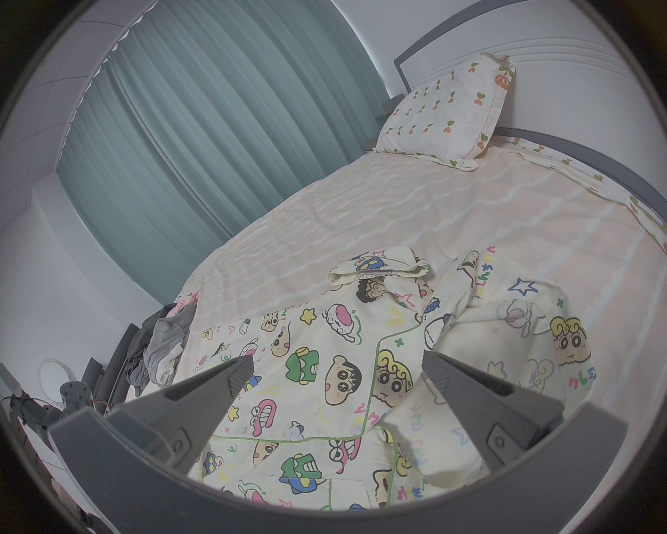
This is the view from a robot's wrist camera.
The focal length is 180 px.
Which has the lower depth value, pixel (x=217, y=161) or pixel (x=452, y=231)?
Pixel (x=452, y=231).

how far is it pixel (x=217, y=161) to pixel (x=312, y=370)
155.1 cm.

What is the depth value of pixel (x=413, y=266)?
20.9 cm.

Pixel (x=457, y=334) vs pixel (x=312, y=370), which is nearer the lens?
Pixel (x=457, y=334).

Let me know the depth of pixel (x=230, y=306).
44.1 cm.

Quick check: how far is pixel (x=185, y=284) from pixel (x=413, y=266)?
147.9 cm.

For this image, determine the depth of pixel (x=185, y=284).
108.9 cm.

